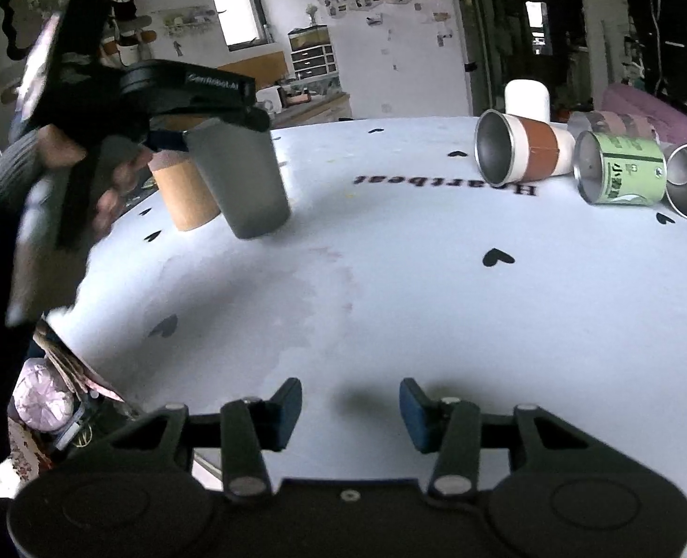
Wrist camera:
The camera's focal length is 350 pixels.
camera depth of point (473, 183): 0.340 m
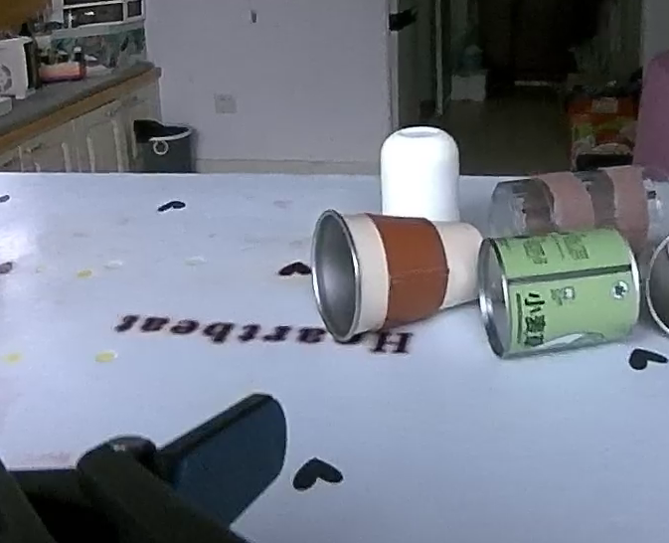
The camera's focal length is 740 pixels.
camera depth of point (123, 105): 2.822 m
